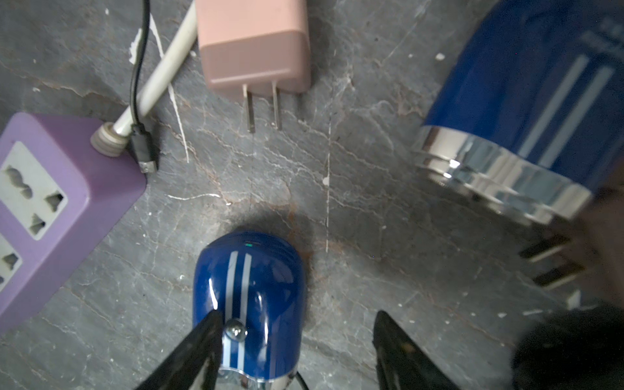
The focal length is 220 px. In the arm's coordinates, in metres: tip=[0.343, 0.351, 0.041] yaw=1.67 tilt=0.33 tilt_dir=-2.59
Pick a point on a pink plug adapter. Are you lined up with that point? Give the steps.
Pink plug adapter: pixel (252, 34)
Where the gripper would land: (304, 306)
Error right in the image ≈ -0.019 m
Error up in the image ≈ 0.105 m
Image right, in the arm's axes = (cos(yaw), sin(yaw)) = (cos(1.67), sin(1.67)) = (-0.099, 0.995)
Image up, in the arm's axes = (-sin(yaw), cos(yaw)) = (-0.995, -0.099)
Move = error right × image right + error up × image up = -0.019 × (-0.099, 0.995) + 0.105 × (-0.995, -0.099) = (-0.103, -0.029) m
Goal = tip + move = (0.343, 0.351) + (-0.103, -0.029) = (0.240, 0.322) m
Distance to move = √((-0.103)² + (-0.029)²) = 0.107 m
Lined up (within 0.02 m)? 0.107 ≥ 0.02, so no
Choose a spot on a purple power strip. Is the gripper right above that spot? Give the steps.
Purple power strip: pixel (100, 183)
Where the gripper would land: (304, 306)
Error right in the image ≈ -0.096 m
Error up in the image ≈ 0.053 m
Image right, in the arm's axes = (cos(yaw), sin(yaw)) = (cos(1.67), sin(1.67)) = (-0.099, 0.995)
Image up, in the arm's axes = (-sin(yaw), cos(yaw)) = (-0.995, -0.099)
Move = error right × image right + error up × image up = -0.096 × (-0.099, 0.995) + 0.053 × (-0.995, -0.099) = (-0.043, -0.101) m
Goal = tip + move = (0.343, 0.351) + (-0.043, -0.101) = (0.300, 0.250) m
Distance to move = √((-0.043)² + (-0.101)²) = 0.110 m
Lined up (within 0.02 m)? 0.110 ≥ 0.02, so no
